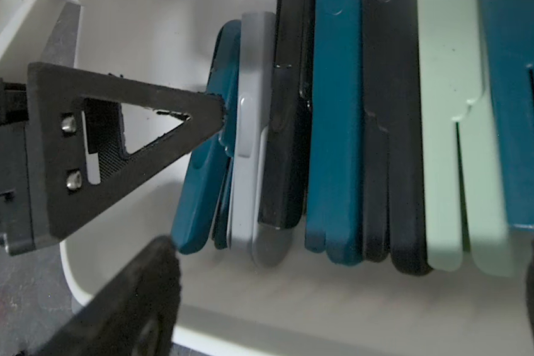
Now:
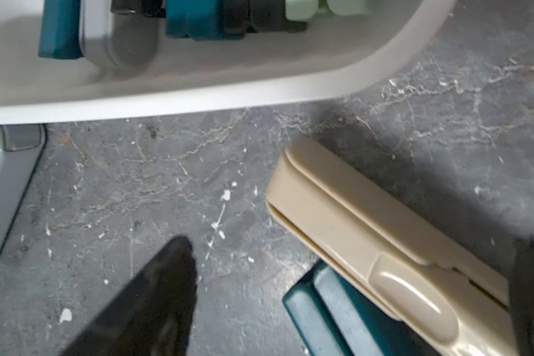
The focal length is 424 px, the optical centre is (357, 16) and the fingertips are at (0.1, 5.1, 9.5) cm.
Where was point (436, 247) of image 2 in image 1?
out of view
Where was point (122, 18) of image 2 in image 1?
[266, 227]
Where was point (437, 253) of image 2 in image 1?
out of view
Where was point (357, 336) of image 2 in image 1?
out of view
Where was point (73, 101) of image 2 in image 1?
[211, 336]
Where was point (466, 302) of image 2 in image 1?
out of view
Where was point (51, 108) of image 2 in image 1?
[190, 334]
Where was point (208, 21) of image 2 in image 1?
[348, 246]
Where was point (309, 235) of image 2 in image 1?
out of view
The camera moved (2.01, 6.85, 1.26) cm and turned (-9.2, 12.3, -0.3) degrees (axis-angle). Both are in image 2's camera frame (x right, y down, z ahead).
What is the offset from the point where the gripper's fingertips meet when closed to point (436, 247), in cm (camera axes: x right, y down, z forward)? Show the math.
In image 1: out of view, so can't triangulate
Depth by eye ≈ 17.0 cm
Right of the camera ≈ 3.2 cm
Down from the camera ≈ 8.7 cm
From the fingertips = (right, down, depth) - fingertips = (3.2, 8.7, 17.0) - (0.1, 5.1, 9.5) = (3.1, 3.6, 7.5) cm
Between the fingers? no
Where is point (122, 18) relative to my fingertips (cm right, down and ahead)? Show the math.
In image 1: (266, 227)
Lens distortion: small, but non-square pixels can throw off triangulation
Depth by eye ≈ 22.2 cm
Right of the camera = (x - centre x) · depth / focal length = (122 - 357) · 22.2 / 424 = -12.3 cm
Down from the camera = (y - centre y) · depth / focal length = (18 - 16) · 22.2 / 424 = 0.1 cm
From the fingertips = (right, down, depth) - fingertips = (-12.3, 0.1, 22.2) - (0.1, 5.1, 9.5) = (-12.4, -5.0, 12.7) cm
Between the fingers? no
